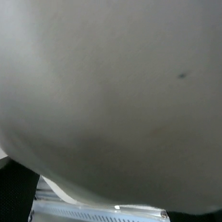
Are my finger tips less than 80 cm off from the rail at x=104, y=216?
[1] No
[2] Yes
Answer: 2
